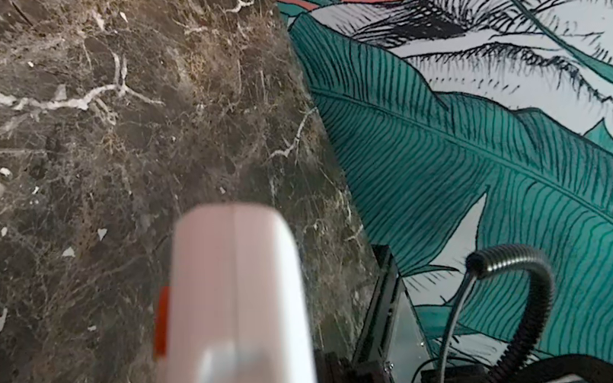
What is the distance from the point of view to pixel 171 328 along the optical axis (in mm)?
70

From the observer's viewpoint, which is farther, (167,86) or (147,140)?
(167,86)

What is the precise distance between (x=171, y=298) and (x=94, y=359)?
23.3 centimetres

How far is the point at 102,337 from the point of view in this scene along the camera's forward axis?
28.2cm

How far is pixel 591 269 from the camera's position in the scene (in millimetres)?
774

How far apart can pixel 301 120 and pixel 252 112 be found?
0.13m

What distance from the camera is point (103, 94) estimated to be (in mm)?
326

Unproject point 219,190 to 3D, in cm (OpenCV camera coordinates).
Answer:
(-7.6, -0.2, 43.3)

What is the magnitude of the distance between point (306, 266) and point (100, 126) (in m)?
0.29

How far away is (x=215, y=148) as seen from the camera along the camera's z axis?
0.44 metres

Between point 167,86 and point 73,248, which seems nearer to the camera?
point 73,248

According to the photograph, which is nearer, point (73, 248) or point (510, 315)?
point (73, 248)

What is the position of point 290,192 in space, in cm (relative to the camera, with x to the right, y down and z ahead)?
(-2.1, -0.2, 56.4)

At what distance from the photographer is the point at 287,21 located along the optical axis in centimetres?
77.0

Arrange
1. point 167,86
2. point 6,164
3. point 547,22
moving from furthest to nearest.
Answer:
point 547,22
point 167,86
point 6,164

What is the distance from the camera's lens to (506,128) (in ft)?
2.43

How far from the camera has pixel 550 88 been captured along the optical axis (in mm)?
710

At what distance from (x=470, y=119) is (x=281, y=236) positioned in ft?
2.34

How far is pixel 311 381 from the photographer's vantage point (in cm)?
7.1

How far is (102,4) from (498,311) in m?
0.69

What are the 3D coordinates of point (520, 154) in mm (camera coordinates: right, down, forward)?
(280, -53, 747)

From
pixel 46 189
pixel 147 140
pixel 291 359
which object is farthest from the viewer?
pixel 147 140

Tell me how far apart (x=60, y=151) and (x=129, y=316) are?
0.10 metres
